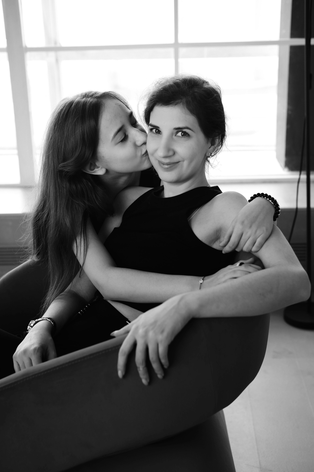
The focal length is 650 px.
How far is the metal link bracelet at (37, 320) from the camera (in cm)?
134.0
